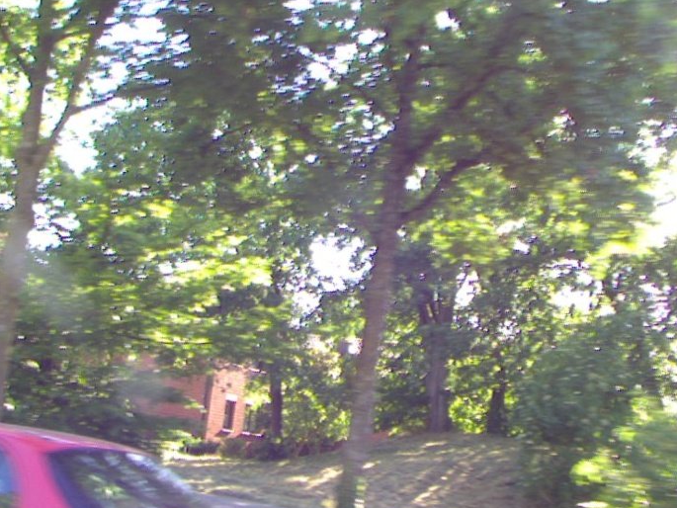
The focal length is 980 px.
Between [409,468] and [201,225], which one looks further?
[409,468]

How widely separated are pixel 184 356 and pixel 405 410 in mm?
17078

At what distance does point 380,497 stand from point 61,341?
10.4 meters

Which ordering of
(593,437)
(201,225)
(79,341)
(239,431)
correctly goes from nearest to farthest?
(79,341) < (201,225) < (593,437) < (239,431)

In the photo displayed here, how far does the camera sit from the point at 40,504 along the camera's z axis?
14.4 ft

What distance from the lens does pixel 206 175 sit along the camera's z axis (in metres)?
13.1

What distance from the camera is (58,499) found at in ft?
14.4

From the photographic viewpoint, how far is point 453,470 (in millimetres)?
21894

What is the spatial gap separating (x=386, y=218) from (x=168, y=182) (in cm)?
332

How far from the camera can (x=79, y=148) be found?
1307cm

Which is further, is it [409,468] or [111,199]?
[409,468]

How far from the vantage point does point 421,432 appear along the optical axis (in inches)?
1241

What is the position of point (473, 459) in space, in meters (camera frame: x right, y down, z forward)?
(3.25, 4.75, 23.39)

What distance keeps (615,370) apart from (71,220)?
33.7 feet

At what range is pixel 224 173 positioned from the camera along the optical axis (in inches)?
556

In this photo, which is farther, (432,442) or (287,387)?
(287,387)

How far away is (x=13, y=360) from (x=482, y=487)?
12.4 meters

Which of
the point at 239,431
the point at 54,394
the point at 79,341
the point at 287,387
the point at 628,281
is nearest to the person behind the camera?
the point at 54,394

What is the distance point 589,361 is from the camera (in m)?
19.0

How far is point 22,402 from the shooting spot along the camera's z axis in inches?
453

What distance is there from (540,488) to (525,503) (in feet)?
1.69

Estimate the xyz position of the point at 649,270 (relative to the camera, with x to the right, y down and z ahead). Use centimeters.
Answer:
(762, 44, 2488)

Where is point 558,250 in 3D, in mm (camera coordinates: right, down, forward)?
(5656, -43, 26087)
